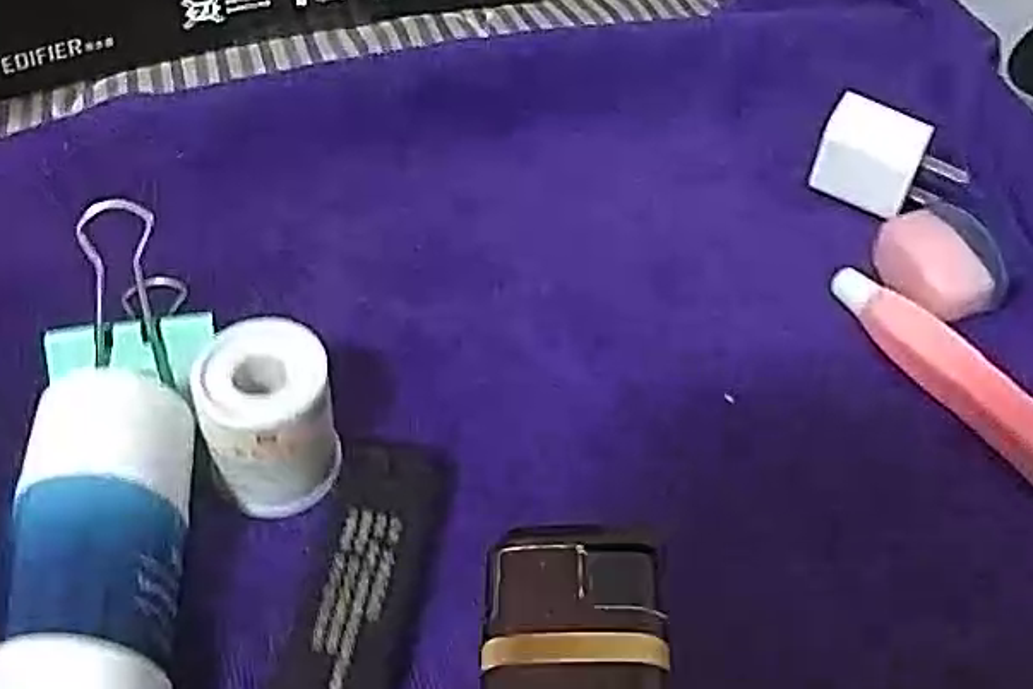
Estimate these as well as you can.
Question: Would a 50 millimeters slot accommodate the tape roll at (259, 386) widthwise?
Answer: yes

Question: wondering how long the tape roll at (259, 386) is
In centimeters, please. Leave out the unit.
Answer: 4.2

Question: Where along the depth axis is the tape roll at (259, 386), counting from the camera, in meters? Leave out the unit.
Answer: 0.214

